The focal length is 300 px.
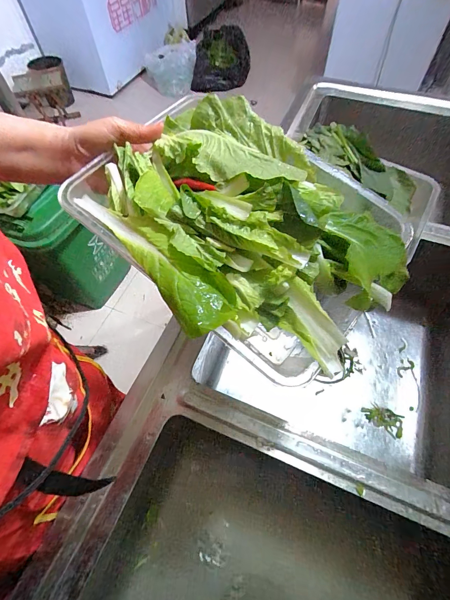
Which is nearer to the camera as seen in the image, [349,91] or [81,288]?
[349,91]

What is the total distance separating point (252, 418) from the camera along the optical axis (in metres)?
0.409

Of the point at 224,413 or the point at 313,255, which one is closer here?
the point at 313,255

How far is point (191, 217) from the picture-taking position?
0.934ft

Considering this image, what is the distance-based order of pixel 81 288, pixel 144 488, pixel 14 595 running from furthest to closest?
pixel 81 288 → pixel 144 488 → pixel 14 595

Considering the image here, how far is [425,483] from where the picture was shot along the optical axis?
0.364 metres

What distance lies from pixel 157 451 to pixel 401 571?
37.4 centimetres

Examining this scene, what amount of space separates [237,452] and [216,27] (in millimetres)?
2647

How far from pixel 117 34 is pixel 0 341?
2585mm

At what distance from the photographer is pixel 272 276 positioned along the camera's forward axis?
0.269m

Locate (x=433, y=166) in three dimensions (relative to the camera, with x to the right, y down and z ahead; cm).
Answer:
(57.7, -37.0, 84.1)

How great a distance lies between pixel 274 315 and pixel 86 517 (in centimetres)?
32.7

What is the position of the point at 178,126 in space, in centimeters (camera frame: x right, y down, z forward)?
(-5.7, -21.4, 37.4)

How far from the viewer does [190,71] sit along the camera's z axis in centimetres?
214.7

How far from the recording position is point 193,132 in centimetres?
34.5

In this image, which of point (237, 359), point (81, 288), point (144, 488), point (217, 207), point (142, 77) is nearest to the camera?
point (217, 207)

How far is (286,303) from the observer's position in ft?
0.912

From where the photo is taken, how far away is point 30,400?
205 millimetres

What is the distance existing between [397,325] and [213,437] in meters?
0.470

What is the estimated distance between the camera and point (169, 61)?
218.1cm

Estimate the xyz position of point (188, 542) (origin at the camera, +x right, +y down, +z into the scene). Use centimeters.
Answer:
(-5.1, 34.3, 42.9)

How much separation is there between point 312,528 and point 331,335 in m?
0.378
